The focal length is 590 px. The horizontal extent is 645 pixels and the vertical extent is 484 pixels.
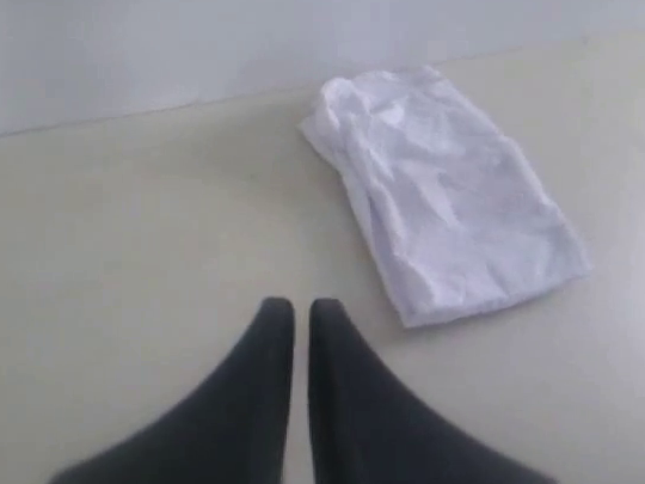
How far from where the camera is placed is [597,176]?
74.5 cm

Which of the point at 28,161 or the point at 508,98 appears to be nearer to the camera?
the point at 28,161

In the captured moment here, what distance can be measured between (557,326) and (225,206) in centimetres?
34.2

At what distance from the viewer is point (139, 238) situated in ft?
1.724

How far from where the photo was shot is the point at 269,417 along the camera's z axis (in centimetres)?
7.3

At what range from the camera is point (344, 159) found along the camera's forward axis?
24.36 inches

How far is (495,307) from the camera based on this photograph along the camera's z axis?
57.5 centimetres

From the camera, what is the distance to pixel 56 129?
58.0cm

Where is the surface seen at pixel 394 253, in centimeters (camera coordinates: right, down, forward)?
(7.0, 1.1, 56.9)

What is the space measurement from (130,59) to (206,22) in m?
0.081

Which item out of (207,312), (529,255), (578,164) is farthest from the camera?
(578,164)

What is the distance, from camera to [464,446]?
0.067 meters

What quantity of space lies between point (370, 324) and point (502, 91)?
0.449 metres

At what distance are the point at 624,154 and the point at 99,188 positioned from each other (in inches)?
25.79

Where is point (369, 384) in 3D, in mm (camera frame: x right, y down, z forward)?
(6, 19, 82)

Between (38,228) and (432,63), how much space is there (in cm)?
54.1

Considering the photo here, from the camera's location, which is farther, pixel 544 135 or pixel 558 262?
pixel 544 135

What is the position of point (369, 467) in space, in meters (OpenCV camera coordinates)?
(0.005, 0.022, 0.059)

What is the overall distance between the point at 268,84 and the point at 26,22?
26.8 cm

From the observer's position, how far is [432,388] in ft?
1.661

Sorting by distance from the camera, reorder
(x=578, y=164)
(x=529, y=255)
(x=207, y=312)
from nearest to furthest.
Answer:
(x=207, y=312)
(x=529, y=255)
(x=578, y=164)

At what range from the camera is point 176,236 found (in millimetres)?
537

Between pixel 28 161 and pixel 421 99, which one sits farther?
pixel 421 99
